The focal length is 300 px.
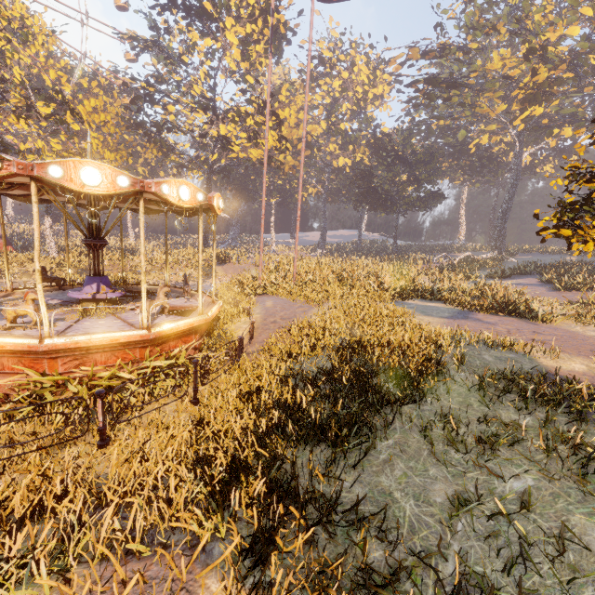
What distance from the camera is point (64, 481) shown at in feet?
15.8

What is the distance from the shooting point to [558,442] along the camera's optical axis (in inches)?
176

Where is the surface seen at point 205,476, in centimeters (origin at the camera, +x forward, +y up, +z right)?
(390, -235, -120)

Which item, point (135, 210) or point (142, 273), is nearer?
point (142, 273)

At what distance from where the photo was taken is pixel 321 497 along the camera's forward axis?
386 cm

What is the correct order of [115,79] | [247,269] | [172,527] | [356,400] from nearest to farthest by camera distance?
[172,527]
[356,400]
[247,269]
[115,79]

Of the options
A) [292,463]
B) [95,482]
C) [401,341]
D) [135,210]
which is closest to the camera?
[292,463]

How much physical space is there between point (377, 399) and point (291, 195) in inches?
2312

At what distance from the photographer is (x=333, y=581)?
9.65ft

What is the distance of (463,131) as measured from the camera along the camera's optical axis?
36125 mm

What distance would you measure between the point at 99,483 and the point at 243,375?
13.2 ft

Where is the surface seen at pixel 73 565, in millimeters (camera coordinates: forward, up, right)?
(2666, -2404, -2004)

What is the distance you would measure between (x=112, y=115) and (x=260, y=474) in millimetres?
32453

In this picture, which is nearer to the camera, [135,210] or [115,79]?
[135,210]

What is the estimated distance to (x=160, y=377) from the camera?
8.22 m

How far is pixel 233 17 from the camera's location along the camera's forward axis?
3206cm

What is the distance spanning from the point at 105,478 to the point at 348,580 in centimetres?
438

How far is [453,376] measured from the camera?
6.18 metres

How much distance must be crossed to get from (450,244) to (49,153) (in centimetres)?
5552

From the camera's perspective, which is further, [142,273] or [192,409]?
[142,273]

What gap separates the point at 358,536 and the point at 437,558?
2.96ft

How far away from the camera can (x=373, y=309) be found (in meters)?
11.6

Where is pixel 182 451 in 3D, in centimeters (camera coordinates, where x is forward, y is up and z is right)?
(541, -280, -209)
